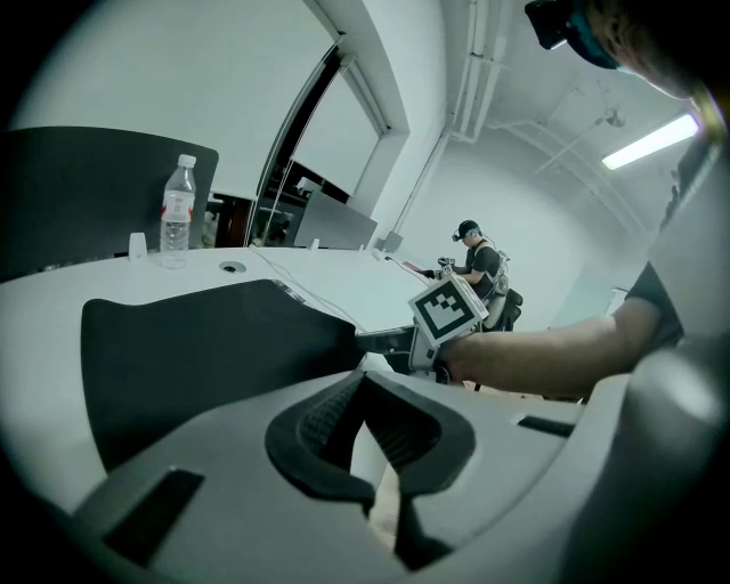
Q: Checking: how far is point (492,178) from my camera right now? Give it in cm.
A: 203.6 centimeters
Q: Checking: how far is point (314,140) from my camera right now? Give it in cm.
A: 69.4 centimeters
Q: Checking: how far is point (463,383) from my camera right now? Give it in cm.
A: 20.2 centimeters
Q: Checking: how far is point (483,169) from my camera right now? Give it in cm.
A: 204.4 centimeters
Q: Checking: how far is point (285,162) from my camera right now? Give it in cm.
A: 66.5 centimeters
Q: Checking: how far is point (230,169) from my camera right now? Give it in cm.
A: 42.4 centimeters
